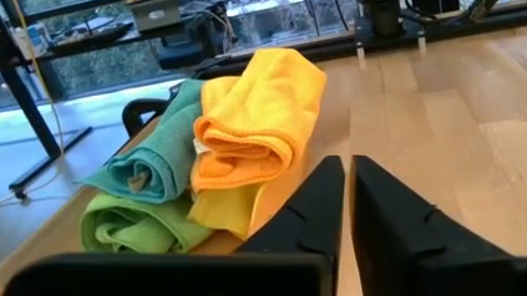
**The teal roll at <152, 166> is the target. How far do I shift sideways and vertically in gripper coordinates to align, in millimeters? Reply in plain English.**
In the gripper's own frame, pointing the fingers straight at the teal roll at <152, 166> calls for a shift of 139 mm to the left and 102 mm down.

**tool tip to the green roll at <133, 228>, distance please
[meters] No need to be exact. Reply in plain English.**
From the fingertips, the distance to the green roll at <133, 228> comes to 0.30 m.

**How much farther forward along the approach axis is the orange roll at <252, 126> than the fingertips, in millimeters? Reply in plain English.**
In the gripper's forward direction, the gap from the tips to the orange roll at <252, 126> measures 189 mm.

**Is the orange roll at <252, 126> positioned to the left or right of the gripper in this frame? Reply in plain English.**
To reach the orange roll at <252, 126>, the hand has to go left.

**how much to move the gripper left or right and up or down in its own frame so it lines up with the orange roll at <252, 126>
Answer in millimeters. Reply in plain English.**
In the gripper's own frame, pointing the fingers straight at the orange roll at <252, 126> calls for a shift of 56 mm to the left and 66 mm down.

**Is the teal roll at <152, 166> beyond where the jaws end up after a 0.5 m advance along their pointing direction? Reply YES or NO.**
NO

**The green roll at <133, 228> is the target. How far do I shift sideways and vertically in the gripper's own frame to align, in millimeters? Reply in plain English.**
The alignment correction needed for the green roll at <133, 228> in the gripper's frame is 162 mm to the left and 161 mm down.

